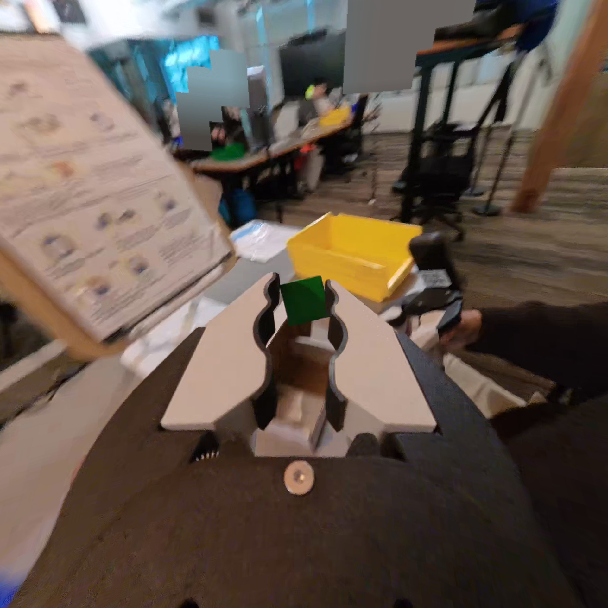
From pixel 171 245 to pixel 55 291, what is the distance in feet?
0.578

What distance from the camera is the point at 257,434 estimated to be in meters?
0.396

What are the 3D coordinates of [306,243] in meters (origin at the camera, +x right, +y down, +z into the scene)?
(0.007, -0.175, 0.740)

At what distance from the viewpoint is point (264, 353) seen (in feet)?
0.276

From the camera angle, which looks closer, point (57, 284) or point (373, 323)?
point (373, 323)

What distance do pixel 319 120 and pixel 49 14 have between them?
5365mm

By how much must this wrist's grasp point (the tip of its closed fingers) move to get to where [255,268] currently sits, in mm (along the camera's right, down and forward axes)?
(-149, -96, 635)

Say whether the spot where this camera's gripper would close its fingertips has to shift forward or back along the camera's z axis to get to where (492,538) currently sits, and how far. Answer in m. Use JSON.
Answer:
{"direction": "back", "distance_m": 0.110}

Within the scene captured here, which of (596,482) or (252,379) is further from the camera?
(596,482)

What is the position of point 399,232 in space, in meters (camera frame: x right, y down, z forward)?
(0.253, -0.188, 0.676)

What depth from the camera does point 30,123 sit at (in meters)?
0.366

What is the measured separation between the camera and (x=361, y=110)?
3359mm

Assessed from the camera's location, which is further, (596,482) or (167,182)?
(167,182)

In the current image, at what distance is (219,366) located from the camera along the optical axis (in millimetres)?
79

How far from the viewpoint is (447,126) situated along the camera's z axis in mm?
2028

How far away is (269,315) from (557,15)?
6.389ft

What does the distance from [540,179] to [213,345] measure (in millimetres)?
3175

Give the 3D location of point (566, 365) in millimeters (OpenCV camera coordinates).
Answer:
(362, 85, 352)

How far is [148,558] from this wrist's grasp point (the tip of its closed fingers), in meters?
0.127

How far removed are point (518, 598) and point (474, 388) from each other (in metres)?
0.541

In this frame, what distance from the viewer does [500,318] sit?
37.0 cm

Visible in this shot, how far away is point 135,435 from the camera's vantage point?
61 millimetres

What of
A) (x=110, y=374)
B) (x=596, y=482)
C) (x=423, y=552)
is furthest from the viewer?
(x=110, y=374)

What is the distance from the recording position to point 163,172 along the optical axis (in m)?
0.471

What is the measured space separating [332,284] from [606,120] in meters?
4.709

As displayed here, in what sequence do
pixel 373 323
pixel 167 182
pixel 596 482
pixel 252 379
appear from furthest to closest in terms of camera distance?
pixel 167 182 > pixel 596 482 > pixel 373 323 > pixel 252 379

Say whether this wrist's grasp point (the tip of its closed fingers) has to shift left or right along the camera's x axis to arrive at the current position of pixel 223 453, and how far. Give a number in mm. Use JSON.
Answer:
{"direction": "left", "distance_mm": 18}
